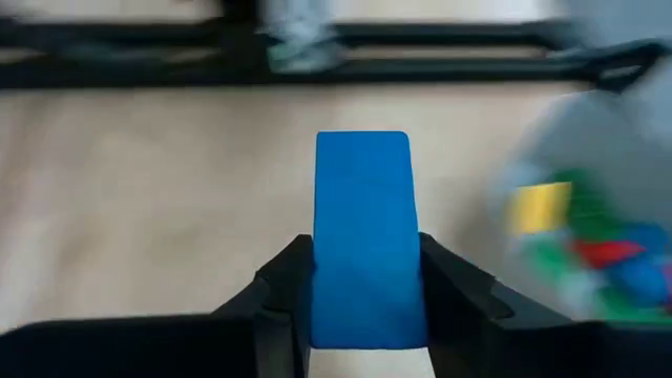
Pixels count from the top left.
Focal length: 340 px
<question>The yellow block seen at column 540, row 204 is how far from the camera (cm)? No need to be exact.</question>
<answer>Around 27cm.</answer>
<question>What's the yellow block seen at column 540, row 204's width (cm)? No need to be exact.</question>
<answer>I'd say 5cm.</answer>
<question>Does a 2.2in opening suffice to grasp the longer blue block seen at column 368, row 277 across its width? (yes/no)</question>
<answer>yes</answer>
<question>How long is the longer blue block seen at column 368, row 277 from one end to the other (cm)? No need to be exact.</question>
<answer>I'd guess 6cm.</answer>
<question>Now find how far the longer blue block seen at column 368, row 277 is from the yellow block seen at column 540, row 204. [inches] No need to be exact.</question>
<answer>10in or so.</answer>
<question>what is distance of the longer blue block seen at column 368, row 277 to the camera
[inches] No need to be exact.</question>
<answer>3in or so.</answer>
